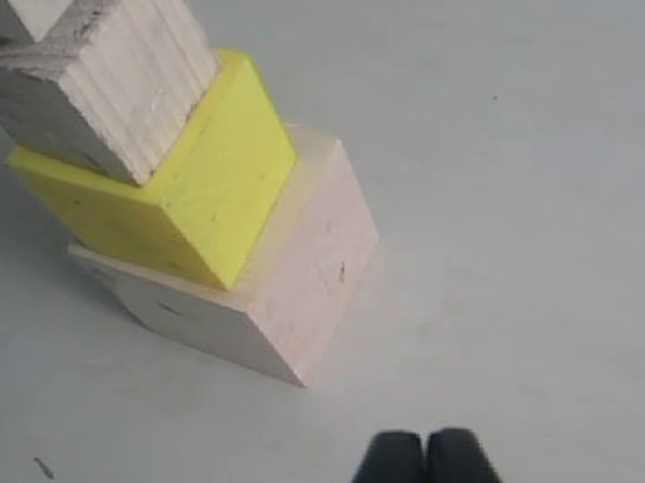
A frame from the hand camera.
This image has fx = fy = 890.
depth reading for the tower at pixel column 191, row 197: 11 inches.
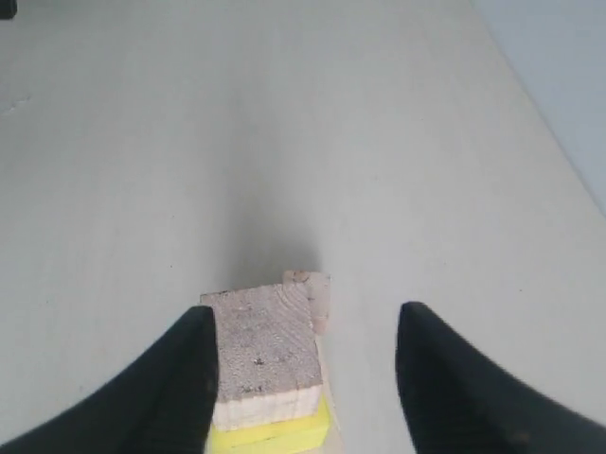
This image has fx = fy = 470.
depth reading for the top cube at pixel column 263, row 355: 8 inches.
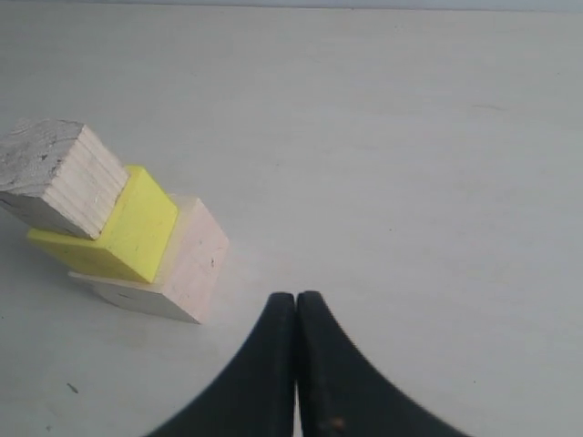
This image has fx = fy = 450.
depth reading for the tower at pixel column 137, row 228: 12 inches.
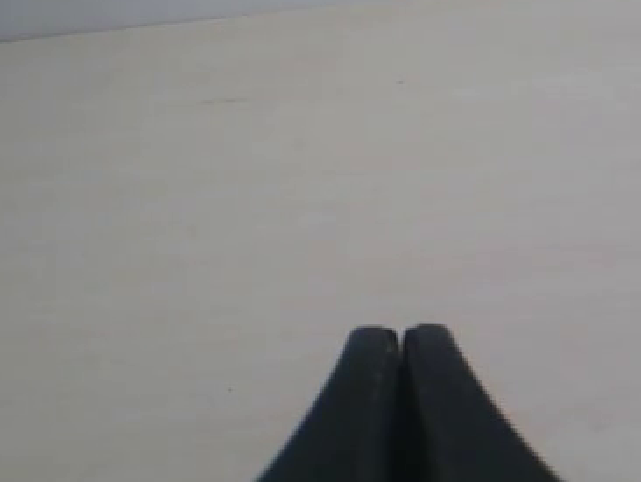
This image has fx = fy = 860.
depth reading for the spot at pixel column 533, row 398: 14 inches.
